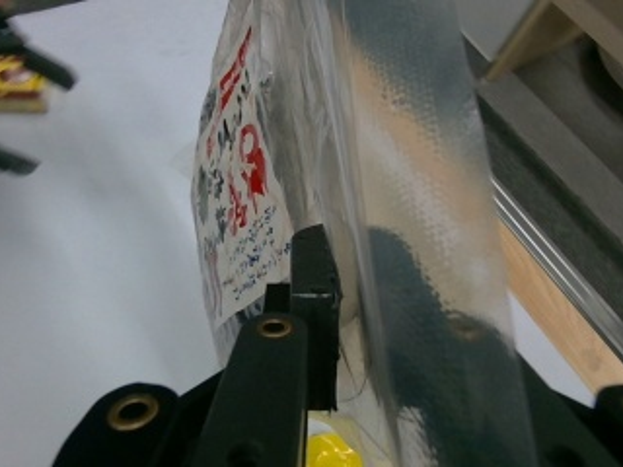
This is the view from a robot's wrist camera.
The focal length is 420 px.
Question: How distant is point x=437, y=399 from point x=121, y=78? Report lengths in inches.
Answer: It comes to 20.9 in.

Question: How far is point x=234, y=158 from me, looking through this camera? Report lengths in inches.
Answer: Somewhere near 6.8 in.

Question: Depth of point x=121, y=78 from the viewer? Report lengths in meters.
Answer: It's roughly 0.488 m from the lens.

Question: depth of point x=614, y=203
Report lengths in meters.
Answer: Point x=614, y=203 sits about 1.370 m away.

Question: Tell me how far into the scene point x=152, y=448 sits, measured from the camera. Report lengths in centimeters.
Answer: Point x=152, y=448 sits about 5.4 cm away.

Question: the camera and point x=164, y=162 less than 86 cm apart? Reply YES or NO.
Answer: YES

